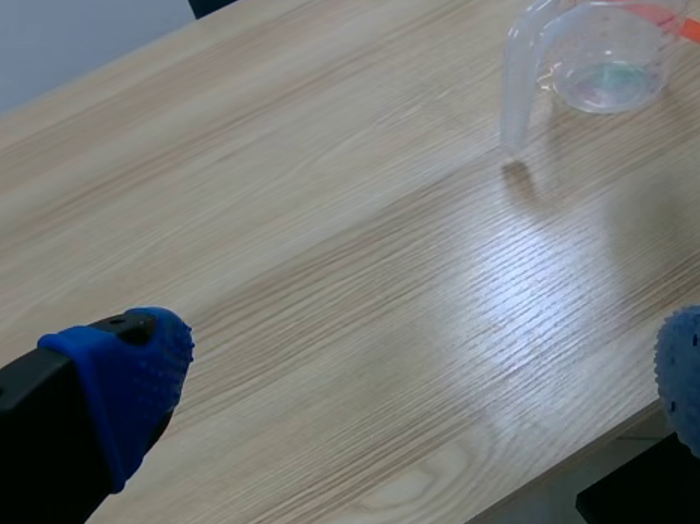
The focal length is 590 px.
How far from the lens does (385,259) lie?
367 mm

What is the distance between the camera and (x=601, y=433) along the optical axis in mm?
263

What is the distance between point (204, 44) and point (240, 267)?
319mm

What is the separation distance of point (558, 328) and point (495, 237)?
0.075 meters

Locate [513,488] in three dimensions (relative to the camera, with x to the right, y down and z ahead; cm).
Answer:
(7.4, 10.3, 25.6)

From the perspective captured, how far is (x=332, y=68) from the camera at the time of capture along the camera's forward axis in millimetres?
524

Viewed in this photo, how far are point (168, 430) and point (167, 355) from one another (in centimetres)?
24.6

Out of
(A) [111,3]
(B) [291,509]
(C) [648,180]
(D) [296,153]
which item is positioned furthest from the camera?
(A) [111,3]

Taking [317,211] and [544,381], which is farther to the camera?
[317,211]

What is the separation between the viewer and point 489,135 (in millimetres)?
416

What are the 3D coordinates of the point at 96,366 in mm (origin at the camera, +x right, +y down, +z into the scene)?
(-37, 15, 87)

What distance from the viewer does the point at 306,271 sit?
0.377 metres

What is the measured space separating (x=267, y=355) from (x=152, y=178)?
0.219m

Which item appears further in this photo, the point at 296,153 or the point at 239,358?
the point at 296,153

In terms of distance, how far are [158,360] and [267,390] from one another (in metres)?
0.233

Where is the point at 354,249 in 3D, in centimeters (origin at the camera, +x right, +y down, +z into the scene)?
(0.3, -0.8, 38.0)

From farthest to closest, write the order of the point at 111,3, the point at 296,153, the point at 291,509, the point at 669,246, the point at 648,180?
the point at 111,3, the point at 296,153, the point at 648,180, the point at 669,246, the point at 291,509

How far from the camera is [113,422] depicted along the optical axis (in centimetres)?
9.1

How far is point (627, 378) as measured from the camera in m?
0.277

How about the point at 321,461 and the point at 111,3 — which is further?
the point at 111,3

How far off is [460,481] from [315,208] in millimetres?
216

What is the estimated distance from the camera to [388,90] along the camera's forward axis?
1.580 feet

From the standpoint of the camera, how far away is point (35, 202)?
0.507m
